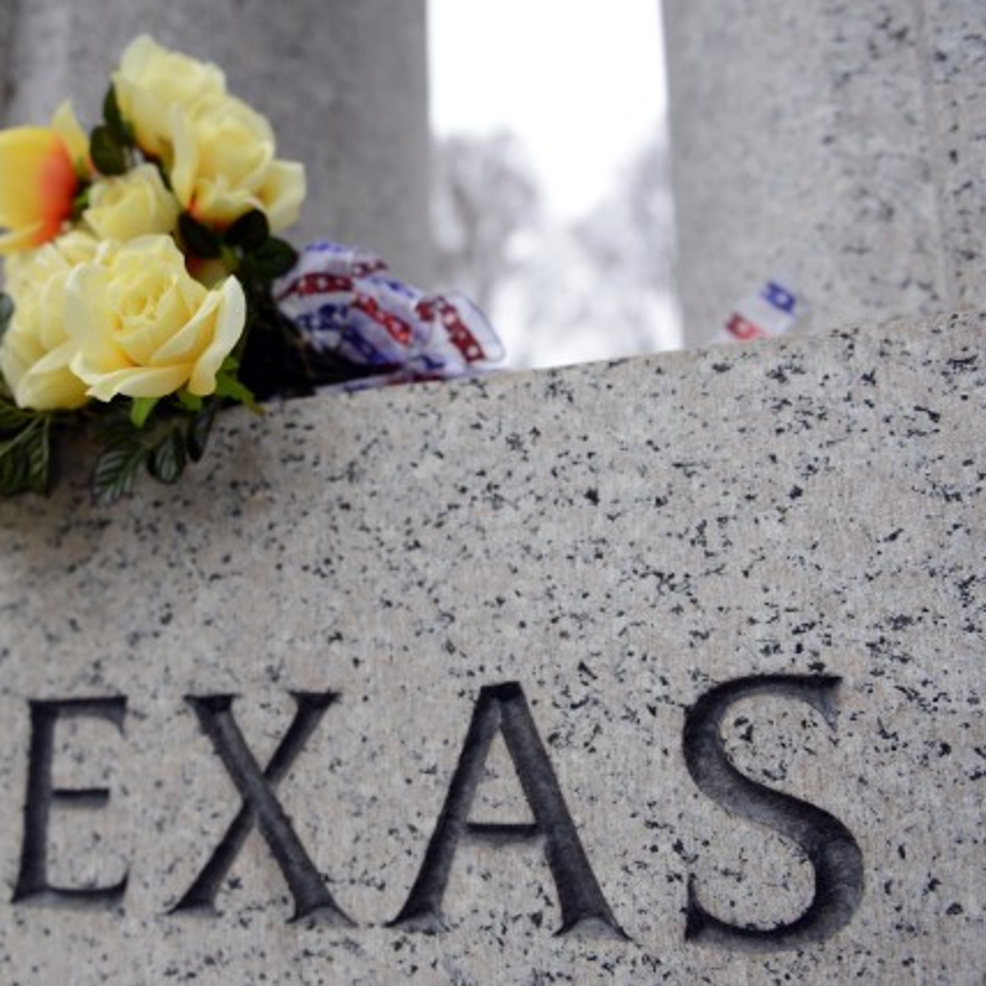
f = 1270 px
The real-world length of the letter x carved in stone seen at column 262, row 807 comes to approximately 115 mm.
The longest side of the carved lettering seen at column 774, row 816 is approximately 119 mm.
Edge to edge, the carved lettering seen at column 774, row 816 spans 65 mm.
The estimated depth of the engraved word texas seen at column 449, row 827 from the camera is 601 mm.
